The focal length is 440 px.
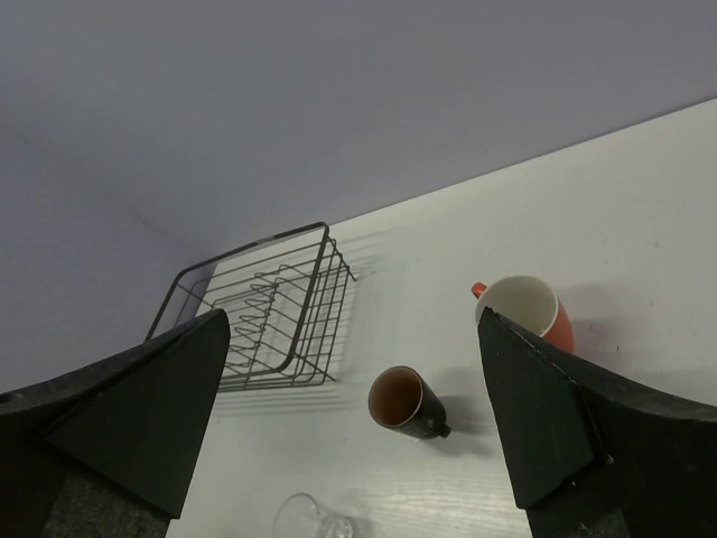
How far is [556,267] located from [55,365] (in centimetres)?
85.9

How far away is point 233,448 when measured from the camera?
0.684 metres

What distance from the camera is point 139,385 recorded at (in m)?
0.093

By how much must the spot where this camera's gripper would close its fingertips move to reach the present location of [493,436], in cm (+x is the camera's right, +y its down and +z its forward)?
(14.0, 16.2, 31.8)

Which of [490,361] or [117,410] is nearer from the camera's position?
[117,410]

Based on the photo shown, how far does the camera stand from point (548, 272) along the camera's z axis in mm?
537

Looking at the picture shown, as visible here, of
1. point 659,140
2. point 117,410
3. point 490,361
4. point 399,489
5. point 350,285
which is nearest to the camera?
point 117,410

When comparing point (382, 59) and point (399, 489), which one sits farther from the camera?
point (382, 59)

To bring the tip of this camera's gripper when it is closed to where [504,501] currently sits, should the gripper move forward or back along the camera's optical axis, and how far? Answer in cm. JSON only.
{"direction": "forward", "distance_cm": 27.7}

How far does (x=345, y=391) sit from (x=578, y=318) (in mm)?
319

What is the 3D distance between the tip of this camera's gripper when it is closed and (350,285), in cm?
59.4

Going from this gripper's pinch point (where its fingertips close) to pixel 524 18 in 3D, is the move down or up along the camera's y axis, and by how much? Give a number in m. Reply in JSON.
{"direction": "up", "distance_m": 0.306}

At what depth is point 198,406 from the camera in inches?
4.91

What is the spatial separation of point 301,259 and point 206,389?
74.1cm

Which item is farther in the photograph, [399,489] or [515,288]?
[399,489]

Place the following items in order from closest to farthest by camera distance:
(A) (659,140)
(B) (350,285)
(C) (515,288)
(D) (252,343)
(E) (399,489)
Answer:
1. (C) (515,288)
2. (E) (399,489)
3. (A) (659,140)
4. (B) (350,285)
5. (D) (252,343)

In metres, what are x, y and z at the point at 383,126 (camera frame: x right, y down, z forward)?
(0.024, -0.212, 0.662)

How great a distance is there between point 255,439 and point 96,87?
1.986 ft

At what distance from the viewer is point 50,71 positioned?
0.678m

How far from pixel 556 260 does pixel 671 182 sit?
0.156 meters

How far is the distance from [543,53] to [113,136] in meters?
0.709

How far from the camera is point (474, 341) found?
0.545 metres

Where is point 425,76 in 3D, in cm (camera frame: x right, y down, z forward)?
(7.7, -25.4, 58.4)

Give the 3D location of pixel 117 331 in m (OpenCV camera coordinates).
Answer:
(-0.513, 0.131, 0.895)

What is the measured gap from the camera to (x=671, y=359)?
0.411m

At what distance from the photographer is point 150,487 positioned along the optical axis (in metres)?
0.098

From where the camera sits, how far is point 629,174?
1.796ft
